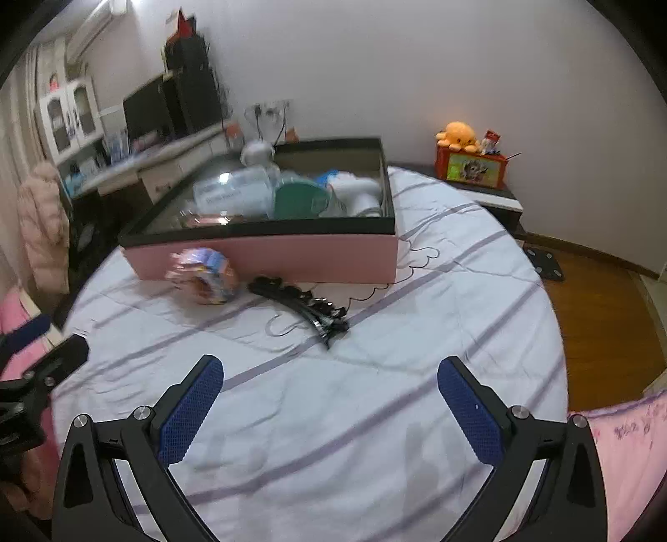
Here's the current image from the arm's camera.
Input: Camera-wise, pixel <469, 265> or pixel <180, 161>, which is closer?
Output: Of pixel <469, 265> and pixel <180, 161>, the shallower in depth is pixel <469, 265>.
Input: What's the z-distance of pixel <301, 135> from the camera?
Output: The distance between the lens and pixel <301, 135> is 122 cm.
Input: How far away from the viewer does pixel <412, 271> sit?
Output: Pixel <412, 271> lies at roughly 20 cm from the camera.
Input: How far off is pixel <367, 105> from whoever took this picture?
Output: In camera coordinates, pixel <367, 105> has a depth of 103 cm.
